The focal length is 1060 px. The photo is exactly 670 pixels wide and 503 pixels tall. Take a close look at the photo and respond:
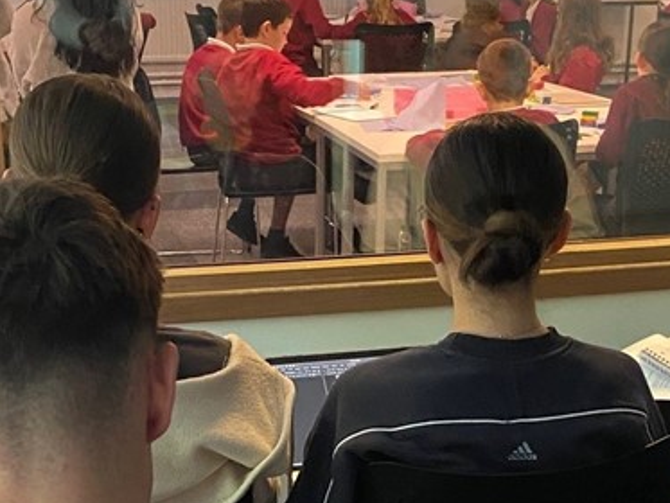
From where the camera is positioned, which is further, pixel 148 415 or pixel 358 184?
pixel 358 184

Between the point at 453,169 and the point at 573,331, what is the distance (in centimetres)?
117

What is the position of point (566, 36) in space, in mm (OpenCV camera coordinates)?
(808, -748, 3624)

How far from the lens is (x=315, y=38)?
3.59m

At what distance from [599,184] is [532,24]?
1.11 metres

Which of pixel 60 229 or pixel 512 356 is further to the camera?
pixel 512 356

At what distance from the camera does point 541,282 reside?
2.28 m

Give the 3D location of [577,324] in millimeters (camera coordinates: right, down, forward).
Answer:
(543, 163, 2351)

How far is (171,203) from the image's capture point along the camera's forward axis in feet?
9.99

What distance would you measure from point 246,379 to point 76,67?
1.54 meters

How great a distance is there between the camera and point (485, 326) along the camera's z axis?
49.5 inches

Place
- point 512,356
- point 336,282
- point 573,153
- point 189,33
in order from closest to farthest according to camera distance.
point 512,356
point 336,282
point 573,153
point 189,33

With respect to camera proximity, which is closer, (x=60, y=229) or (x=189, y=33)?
(x=60, y=229)

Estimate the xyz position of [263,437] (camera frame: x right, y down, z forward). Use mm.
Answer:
(-78, 204, 1184)

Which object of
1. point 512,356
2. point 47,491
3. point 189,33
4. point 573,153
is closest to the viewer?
point 47,491

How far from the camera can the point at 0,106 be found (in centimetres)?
198

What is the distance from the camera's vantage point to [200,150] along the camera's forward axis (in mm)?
3153

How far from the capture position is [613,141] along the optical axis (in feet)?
9.34

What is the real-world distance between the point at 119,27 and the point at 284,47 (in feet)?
2.68

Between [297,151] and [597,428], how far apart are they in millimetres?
2086

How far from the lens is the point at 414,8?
370 cm

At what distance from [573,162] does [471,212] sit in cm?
157

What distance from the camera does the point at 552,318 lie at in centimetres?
233
